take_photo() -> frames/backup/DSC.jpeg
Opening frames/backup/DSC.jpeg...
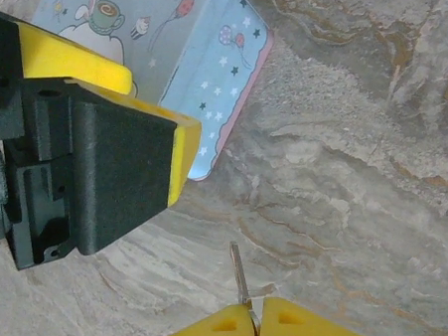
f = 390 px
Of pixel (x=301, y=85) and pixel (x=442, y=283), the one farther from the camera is pixel (x=301, y=85).
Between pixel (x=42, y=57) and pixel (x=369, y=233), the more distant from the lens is pixel (x=369, y=233).
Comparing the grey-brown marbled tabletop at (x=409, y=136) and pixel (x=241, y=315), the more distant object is the grey-brown marbled tabletop at (x=409, y=136).
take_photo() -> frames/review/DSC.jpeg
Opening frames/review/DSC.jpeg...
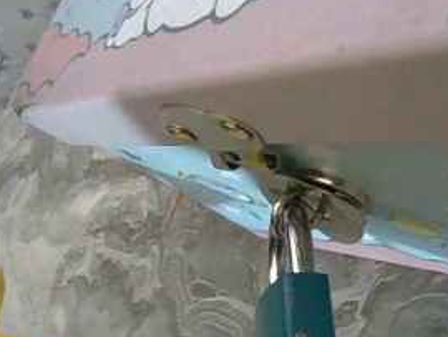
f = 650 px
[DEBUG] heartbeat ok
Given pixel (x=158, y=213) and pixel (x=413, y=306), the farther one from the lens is pixel (x=158, y=213).
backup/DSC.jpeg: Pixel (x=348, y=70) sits 9.5 inches from the camera.
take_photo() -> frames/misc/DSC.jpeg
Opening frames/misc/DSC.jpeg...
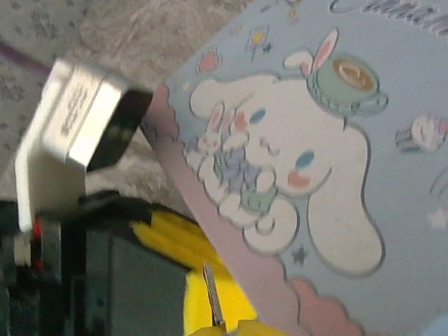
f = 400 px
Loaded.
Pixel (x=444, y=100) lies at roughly 5.1 inches from the camera.
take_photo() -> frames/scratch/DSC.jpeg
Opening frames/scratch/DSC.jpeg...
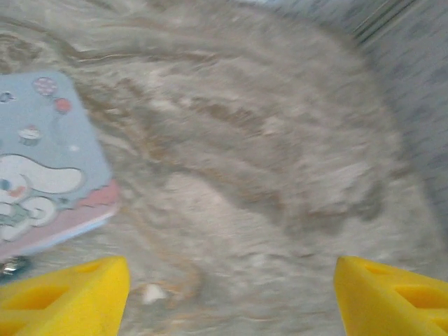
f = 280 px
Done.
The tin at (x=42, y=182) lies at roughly 7.6 inches from the camera.
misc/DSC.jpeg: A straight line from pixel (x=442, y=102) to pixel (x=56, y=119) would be 5.4 inches long.
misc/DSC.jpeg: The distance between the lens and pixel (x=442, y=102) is 5.1 inches.
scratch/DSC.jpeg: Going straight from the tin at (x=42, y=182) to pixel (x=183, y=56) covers 10.2 inches.
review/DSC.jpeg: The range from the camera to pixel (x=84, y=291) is 10.9 inches.
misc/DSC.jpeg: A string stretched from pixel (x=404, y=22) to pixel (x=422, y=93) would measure 1.4 inches.
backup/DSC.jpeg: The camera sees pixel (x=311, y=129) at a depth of 9.7 inches.
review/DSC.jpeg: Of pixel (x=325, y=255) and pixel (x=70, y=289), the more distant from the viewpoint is pixel (x=70, y=289).
